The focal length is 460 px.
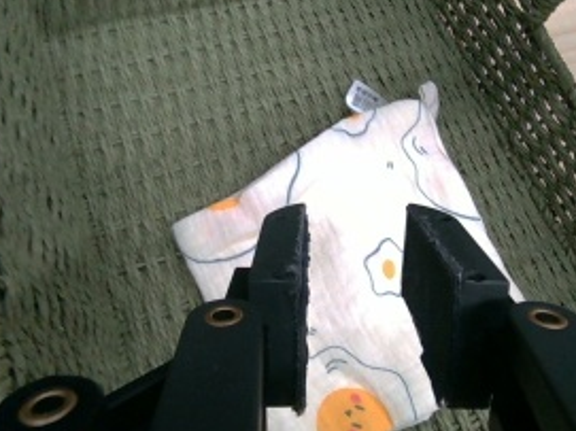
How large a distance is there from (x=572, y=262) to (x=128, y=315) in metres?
0.249

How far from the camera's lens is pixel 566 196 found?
0.249 m

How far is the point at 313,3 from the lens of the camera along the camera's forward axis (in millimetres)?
313

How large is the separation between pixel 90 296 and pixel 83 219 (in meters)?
0.048

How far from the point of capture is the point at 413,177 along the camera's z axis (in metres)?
0.245

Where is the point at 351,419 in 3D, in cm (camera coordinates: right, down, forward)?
(2.9, 9.3, 20.9)

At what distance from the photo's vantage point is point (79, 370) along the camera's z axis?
0.567ft

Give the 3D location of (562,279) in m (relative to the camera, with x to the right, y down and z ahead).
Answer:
(0.158, 0.037, 0.255)

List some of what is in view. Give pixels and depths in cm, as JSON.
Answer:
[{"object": "folded cloth", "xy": [366, 268], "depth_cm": 22.9}, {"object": "green woven basket", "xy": [81, 173], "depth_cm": 26.2}]

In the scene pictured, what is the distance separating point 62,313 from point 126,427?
12.5 centimetres

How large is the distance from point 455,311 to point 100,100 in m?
0.260

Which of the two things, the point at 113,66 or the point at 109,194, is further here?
the point at 113,66

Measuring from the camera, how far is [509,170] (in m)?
0.277

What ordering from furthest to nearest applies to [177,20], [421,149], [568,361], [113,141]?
[177,20] → [113,141] → [421,149] → [568,361]

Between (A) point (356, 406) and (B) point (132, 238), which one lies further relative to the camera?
(B) point (132, 238)

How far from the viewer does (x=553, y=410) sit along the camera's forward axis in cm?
5.3

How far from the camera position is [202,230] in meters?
0.236

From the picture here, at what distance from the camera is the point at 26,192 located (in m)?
0.180
